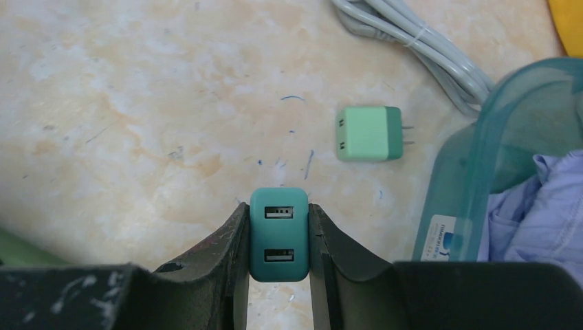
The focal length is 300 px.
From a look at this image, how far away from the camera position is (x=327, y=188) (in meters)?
0.242

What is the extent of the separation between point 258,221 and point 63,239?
0.165 metres

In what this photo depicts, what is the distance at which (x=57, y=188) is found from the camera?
204 mm

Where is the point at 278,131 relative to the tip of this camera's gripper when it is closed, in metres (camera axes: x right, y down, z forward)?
(-0.007, -0.049, 0.089)

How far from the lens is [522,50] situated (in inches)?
11.48

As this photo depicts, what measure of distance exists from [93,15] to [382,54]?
0.232 m

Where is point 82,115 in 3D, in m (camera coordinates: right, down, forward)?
(-0.150, -0.037, 0.211)

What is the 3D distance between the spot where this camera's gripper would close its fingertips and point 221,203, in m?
0.091

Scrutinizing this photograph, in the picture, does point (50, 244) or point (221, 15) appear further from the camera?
point (221, 15)

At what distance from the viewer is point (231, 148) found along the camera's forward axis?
9.04 inches

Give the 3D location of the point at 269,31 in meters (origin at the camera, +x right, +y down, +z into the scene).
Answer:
(-0.019, -0.111, 0.243)

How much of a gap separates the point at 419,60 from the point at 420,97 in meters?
0.035

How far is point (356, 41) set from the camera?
258 millimetres

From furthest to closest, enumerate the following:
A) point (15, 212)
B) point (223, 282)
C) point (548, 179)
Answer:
point (548, 179)
point (15, 212)
point (223, 282)

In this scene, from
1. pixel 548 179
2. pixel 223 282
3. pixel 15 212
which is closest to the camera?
pixel 223 282

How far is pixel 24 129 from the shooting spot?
8.01 inches

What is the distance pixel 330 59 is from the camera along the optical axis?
25.1 cm

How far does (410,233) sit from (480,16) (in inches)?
8.70

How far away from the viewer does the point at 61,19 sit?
21.3 cm

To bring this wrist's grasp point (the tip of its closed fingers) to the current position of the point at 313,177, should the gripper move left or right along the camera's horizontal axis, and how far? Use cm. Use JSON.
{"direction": "right", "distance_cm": 2.1}

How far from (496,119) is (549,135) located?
10.8 centimetres

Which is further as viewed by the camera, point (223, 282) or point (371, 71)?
point (371, 71)

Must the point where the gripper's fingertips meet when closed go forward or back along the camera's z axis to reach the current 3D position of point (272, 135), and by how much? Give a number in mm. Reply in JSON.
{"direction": "forward", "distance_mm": 88}

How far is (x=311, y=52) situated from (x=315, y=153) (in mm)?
85

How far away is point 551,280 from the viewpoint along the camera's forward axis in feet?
0.109

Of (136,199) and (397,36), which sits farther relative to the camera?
(397,36)

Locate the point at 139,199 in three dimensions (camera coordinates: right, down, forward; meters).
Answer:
(-0.111, 0.024, 0.214)
